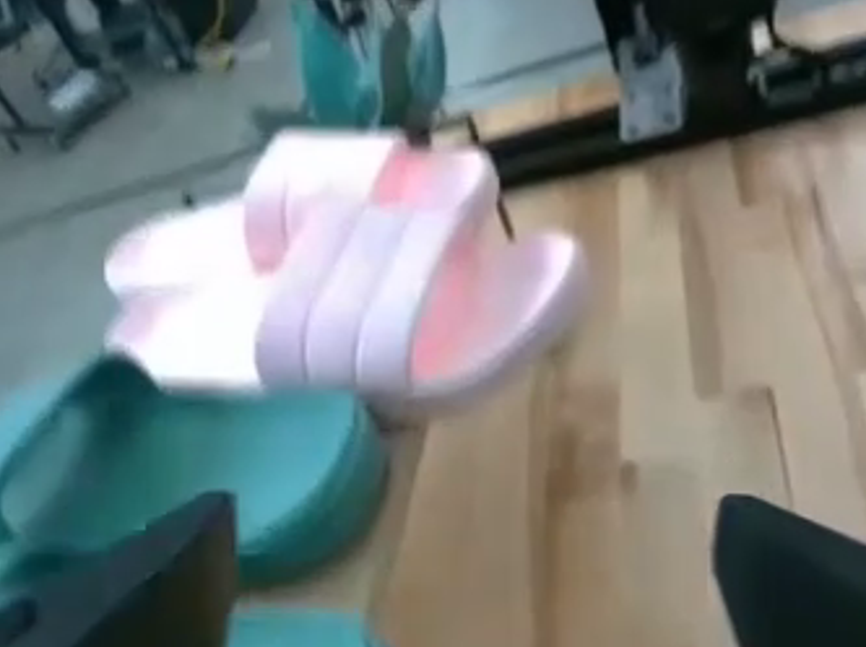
Want the teal slide at pixel (97, 450) farther from the image centre? Push it from which side, right or left?
[a] left [b] right
b
To keep the teal slide at pixel (97, 450) from colliding with the nearer-to-shelf pink slide at pixel (323, 170), which sideways direction in the image should it not be moved, left or right?
[a] left [b] right
b
